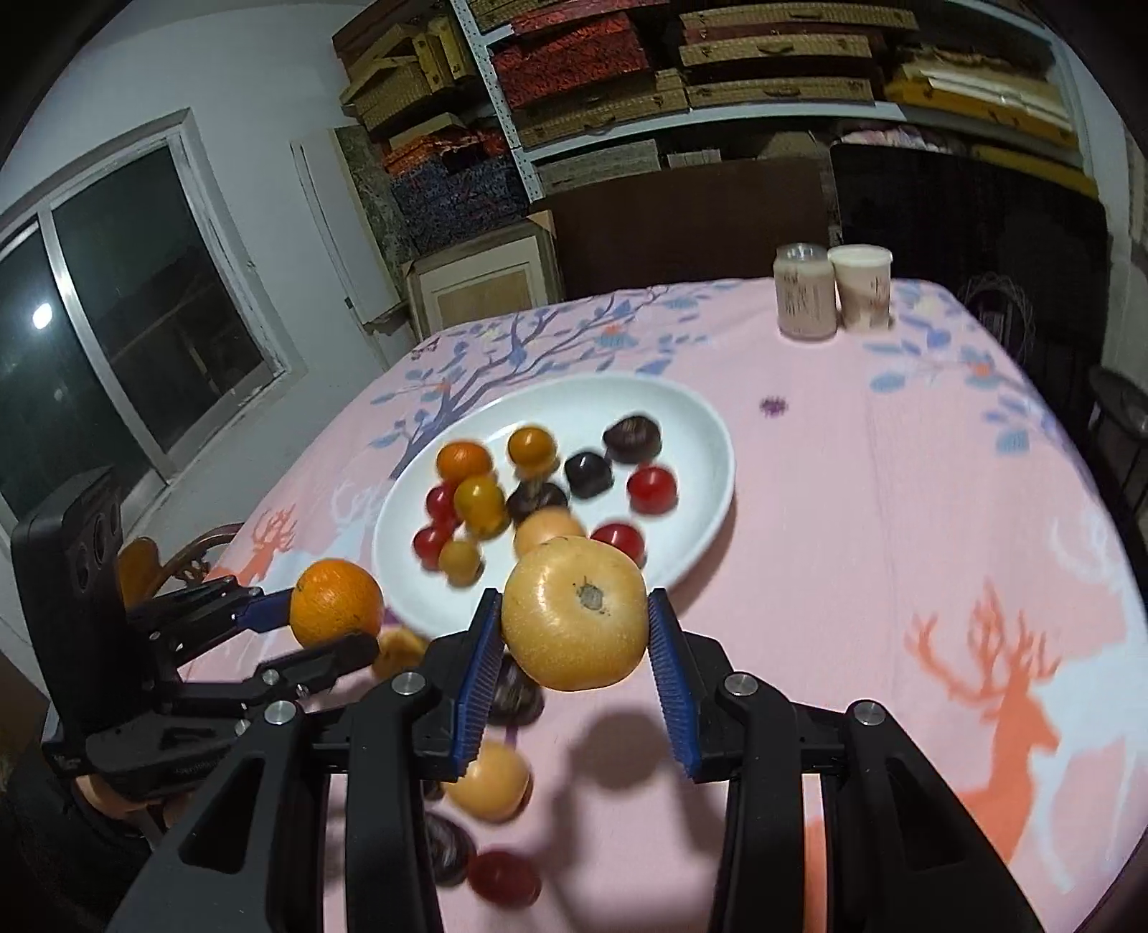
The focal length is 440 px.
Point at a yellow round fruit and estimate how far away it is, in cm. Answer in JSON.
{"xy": [575, 623], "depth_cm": 10.3}
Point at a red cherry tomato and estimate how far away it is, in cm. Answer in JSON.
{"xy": [651, 487], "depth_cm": 26.6}
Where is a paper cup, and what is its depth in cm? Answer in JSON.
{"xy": [862, 270], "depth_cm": 32.6}
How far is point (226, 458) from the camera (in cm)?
104.7
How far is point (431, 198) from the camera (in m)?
1.361
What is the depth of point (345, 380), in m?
1.416
